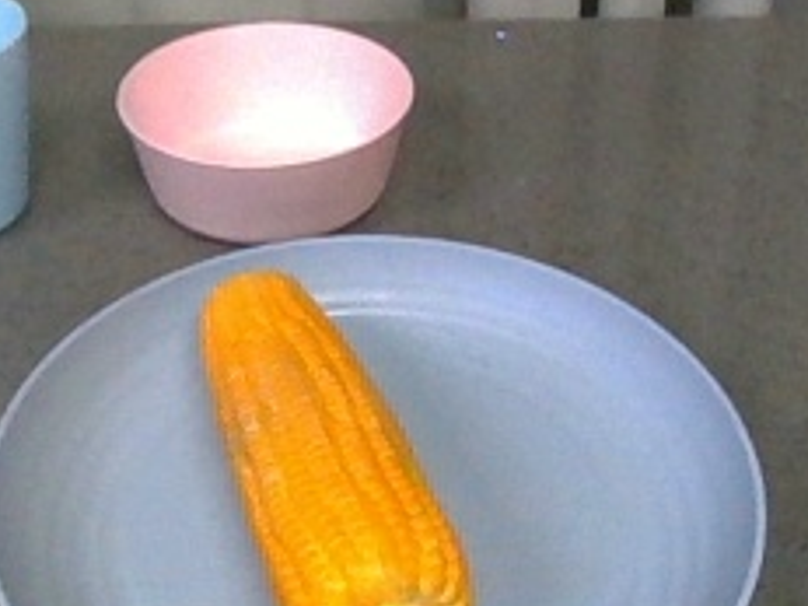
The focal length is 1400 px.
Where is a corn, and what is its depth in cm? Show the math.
Location: (330, 474)
Edge pixels: (246, 509), (411, 451)
Size in pixels = √((411 - 246)² + (509 - 451)²) = 175 px
Real size ≈ 4.8 cm
Depth = focal length · real size / size in pixels = 1400 · 4.8 / 175 = 38.4 cm
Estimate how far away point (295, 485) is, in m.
0.372
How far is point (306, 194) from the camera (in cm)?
53.2
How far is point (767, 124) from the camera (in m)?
0.633
